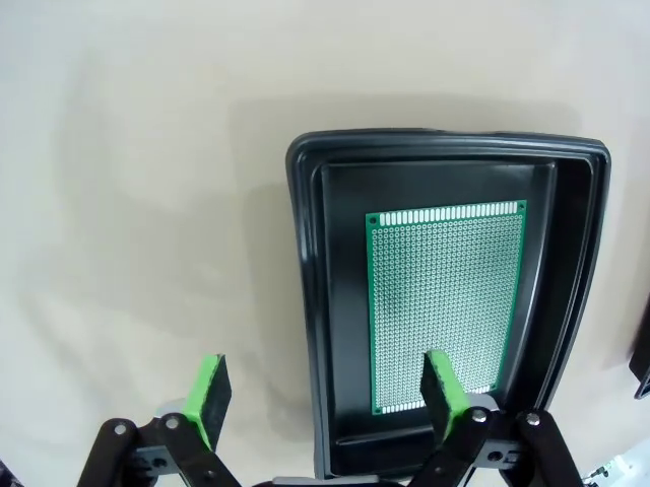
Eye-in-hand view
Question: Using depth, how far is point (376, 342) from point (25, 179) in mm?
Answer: 194

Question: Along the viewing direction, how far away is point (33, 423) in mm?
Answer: 191

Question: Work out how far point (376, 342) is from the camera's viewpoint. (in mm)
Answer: 179

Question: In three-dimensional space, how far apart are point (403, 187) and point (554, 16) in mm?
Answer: 117

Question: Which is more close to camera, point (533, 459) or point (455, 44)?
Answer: point (533, 459)

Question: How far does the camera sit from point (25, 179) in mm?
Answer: 132

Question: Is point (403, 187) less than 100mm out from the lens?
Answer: nope

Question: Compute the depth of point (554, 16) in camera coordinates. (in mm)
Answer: 125

